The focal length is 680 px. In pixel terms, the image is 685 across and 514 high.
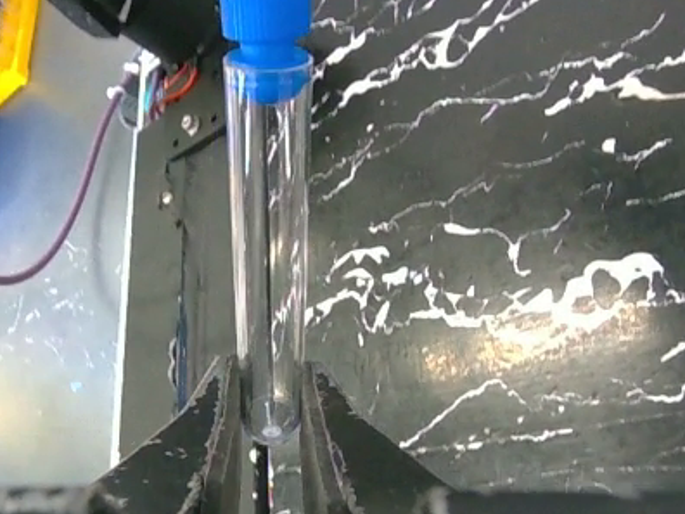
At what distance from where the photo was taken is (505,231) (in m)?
0.312

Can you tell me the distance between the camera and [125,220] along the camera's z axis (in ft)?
1.660

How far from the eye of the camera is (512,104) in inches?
13.03

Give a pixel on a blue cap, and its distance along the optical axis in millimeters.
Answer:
(267, 6), 91 millimeters

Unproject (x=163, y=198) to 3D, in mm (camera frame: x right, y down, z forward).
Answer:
(-128, -42, 478)

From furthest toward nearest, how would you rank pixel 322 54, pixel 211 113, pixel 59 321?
1. pixel 59 321
2. pixel 211 113
3. pixel 322 54

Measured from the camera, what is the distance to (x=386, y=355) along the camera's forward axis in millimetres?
328

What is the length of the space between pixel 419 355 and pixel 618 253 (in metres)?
0.096

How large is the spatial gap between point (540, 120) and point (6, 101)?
2.135 ft

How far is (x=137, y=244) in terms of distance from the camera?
483mm

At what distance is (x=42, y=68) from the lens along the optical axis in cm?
71.1

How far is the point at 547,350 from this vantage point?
0.282 meters

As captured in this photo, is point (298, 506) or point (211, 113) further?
point (211, 113)

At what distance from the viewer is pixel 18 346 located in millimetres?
552

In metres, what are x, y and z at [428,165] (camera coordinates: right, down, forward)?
(0.042, -0.046, 0.350)

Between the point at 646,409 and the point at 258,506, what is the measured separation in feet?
0.636

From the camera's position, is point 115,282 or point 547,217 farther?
point 115,282

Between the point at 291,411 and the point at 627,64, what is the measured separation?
244mm
